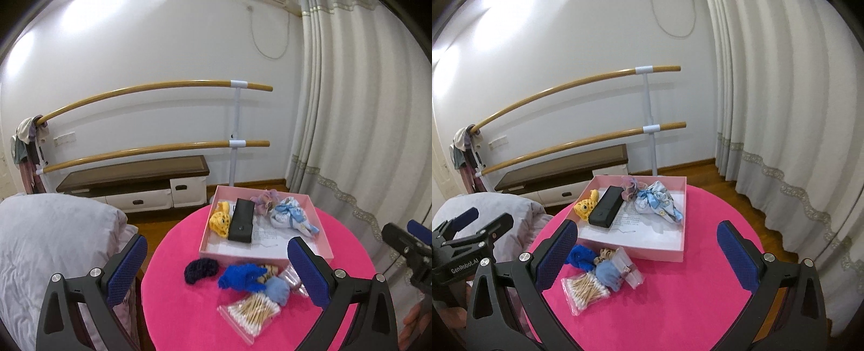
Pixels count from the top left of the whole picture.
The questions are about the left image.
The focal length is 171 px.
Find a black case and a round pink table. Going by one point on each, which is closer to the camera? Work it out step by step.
Black case: at (241, 220), depth ≈ 44.2 cm
Round pink table: at (189, 319), depth ≈ 25.2 cm
Comparison: 25.2 < 44.2
Answer: round pink table
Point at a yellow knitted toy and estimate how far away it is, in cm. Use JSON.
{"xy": [220, 219], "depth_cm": 43.2}
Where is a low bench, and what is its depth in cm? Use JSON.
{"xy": [135, 178], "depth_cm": 125.5}
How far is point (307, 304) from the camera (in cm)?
25.4
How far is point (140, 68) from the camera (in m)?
1.03
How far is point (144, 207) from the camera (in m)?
1.44
